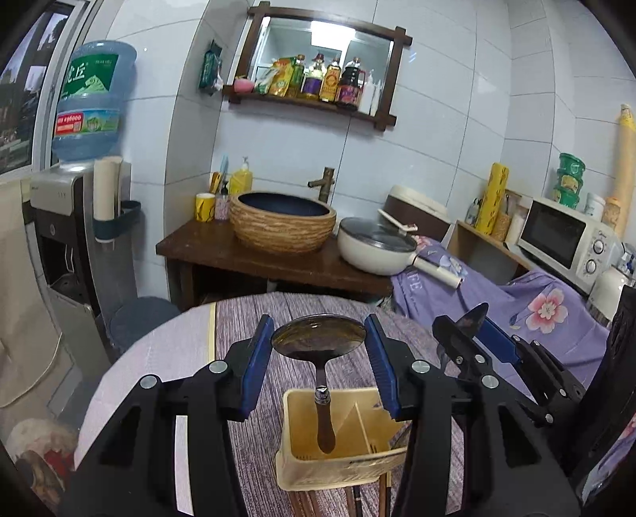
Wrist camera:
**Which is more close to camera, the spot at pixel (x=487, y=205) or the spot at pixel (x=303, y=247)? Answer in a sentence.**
The spot at pixel (x=303, y=247) is nearer the lens.

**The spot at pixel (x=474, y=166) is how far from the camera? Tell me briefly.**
41.1 in.

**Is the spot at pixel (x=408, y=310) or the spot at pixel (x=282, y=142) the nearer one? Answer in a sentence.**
The spot at pixel (x=408, y=310) is closer.

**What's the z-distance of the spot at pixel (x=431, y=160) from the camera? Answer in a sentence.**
I'd estimate 40.8 in.

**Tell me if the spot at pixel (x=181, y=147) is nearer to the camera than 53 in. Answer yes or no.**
Yes.

